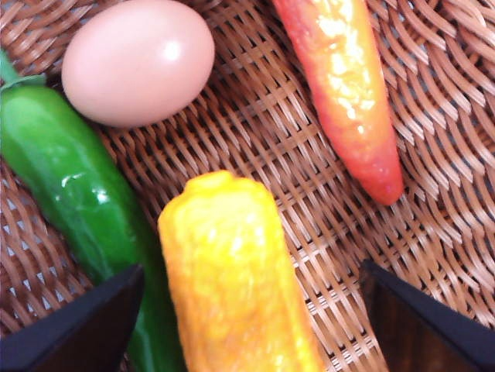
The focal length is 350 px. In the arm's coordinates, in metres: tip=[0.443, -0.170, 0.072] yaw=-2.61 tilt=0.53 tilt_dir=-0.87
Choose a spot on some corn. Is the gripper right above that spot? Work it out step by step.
Corn: at (236, 274)
Going straight down, the gripper lands at: (256, 270)
Offset right in the image ≈ -0.004 m
Offset up in the image ≈ 0.000 m
Image right, in the arm's axes = (cos(yaw), sin(yaw)) = (cos(-2.61), sin(-2.61)) = (-0.862, -0.507)
Image up, in the arm's axes = (-sin(yaw), cos(yaw)) = (0.507, -0.862)
Move = offset right · image right + offset up · image up = -0.004 · (-0.862, -0.507) + 0.000 · (0.507, -0.862) = (0.003, 0.002) m
Goal = tip + move = (0.443, -0.170) + (0.003, 0.002) = (0.446, -0.168) m
Length of the move = √(0.003² + 0.002²) = 0.004 m
Lined up (within 0.02 m)? 0.004 < 0.02, so yes
